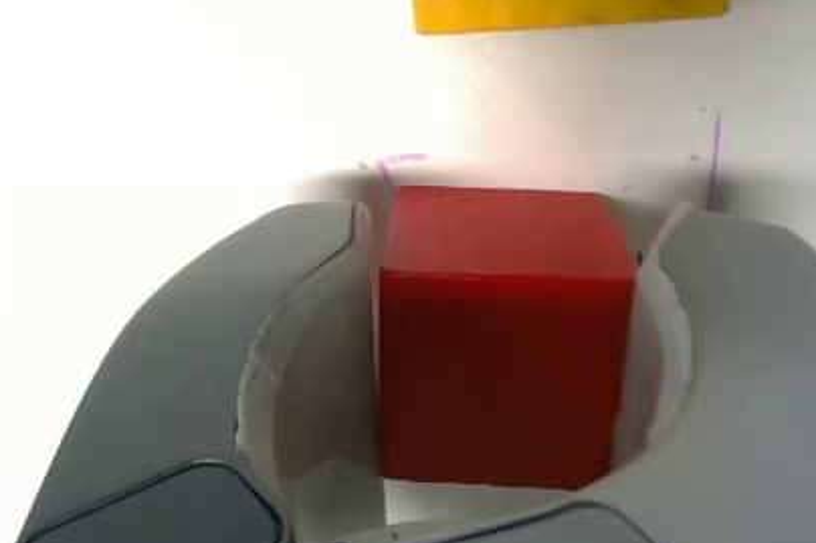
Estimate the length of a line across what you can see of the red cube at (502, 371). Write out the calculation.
True span ≈ 5.4 cm
Edge pixels: (497, 485), (512, 191)
Apparent span = sqrt((512 - 497)^2 + (485 - 191)^2) = 294 px
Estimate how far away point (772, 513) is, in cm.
6.1
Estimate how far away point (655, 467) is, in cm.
6.6
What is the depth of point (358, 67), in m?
0.146
